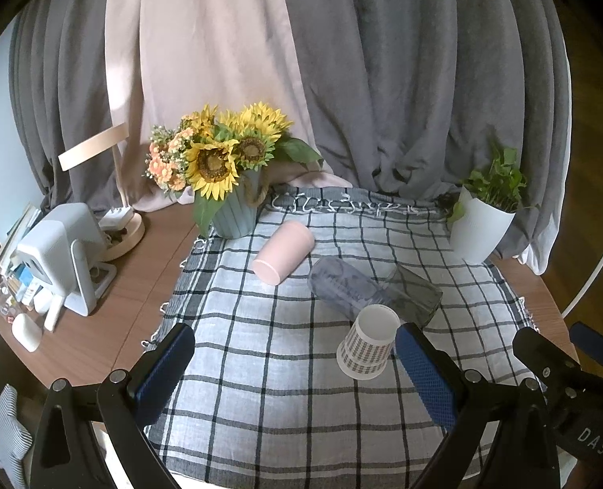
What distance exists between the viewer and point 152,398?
6.0 cm

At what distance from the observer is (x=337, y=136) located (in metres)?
0.567

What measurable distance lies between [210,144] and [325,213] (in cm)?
33.7

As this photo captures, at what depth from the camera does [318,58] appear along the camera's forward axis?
15.93 inches

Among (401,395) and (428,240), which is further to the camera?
(428,240)

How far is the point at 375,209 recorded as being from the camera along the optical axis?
0.589 meters

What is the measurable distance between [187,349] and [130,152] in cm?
70.0

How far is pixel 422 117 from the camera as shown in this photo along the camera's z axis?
42.9 centimetres

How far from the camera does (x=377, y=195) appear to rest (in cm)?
60.1

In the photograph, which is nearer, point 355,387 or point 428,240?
point 355,387

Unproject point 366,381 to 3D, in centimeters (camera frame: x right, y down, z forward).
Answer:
(8.9, 18.2, 28.2)

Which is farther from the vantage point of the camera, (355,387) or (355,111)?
(355,111)

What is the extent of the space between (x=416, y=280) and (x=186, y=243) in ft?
1.548

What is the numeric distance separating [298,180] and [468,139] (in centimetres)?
45.7

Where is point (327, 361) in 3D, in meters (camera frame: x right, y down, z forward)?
(0.036, 0.160, 0.308)

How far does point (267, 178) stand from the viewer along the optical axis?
18.98 inches

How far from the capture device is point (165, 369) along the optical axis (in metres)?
0.073

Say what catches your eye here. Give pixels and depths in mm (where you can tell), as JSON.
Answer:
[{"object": "patterned paper cup", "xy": [367, 341], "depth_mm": 245}, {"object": "clear bluish plastic cup", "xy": [343, 286]}, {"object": "pink cup", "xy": [284, 251], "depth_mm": 401}, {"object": "sunflower vase", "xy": [234, 212], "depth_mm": 464}, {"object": "grey square glass", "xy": [413, 294]}, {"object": "white potted plant", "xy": [479, 232], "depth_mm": 413}]
